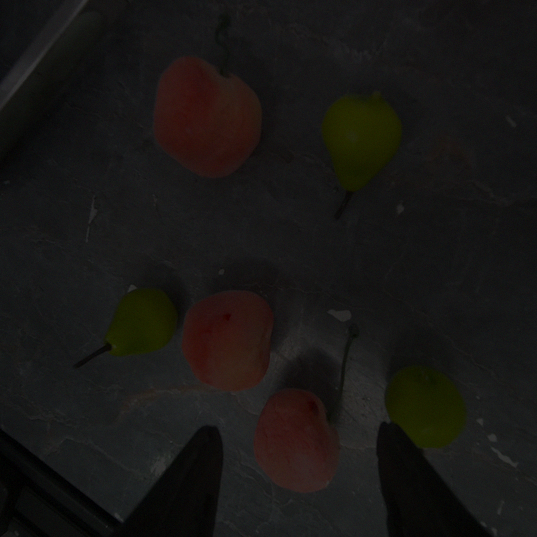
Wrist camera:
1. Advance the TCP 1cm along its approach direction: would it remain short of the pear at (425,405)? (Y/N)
Y
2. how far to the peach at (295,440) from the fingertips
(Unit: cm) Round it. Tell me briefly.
roughly 3cm
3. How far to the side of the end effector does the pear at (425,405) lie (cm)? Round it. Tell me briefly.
From here, 5cm right.
